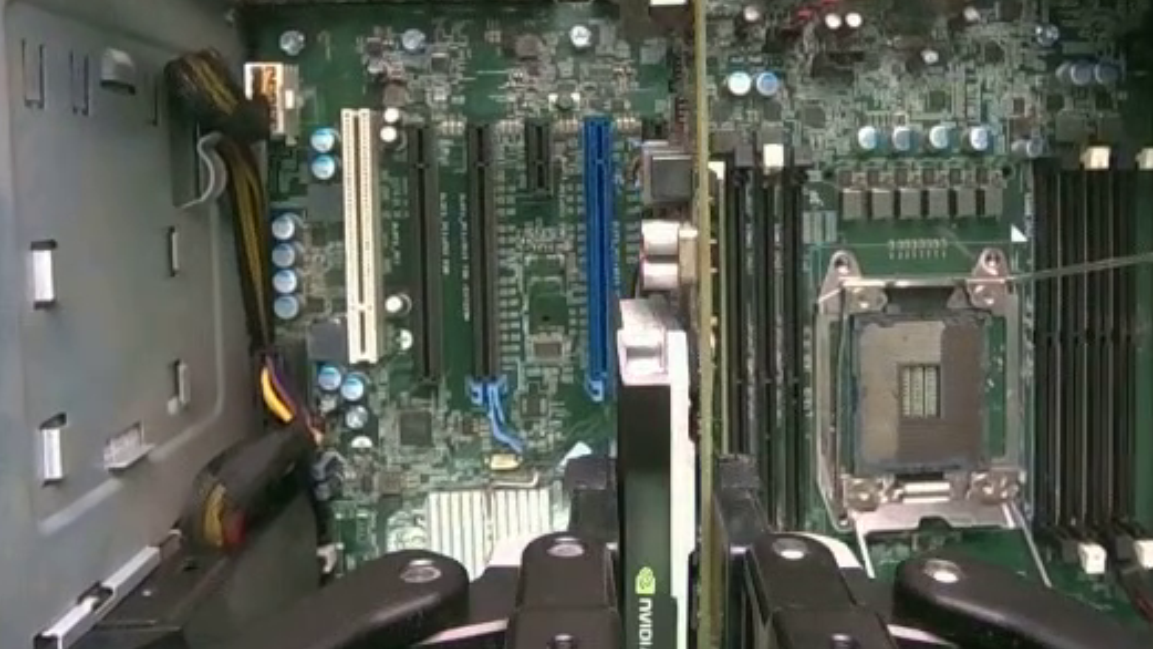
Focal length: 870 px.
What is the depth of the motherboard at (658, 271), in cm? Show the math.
Physical size ~ 31.1 cm
Edge pixels: (275, 271), (1140, 271)
Size in the image = 1140 - 275 = 865 px
Depth = focal length * physical size / size in the image = 870 * 31.1 / 865 = 31.3 cm
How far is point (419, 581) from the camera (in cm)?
9.8
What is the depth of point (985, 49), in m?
0.317
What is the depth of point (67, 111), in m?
0.196
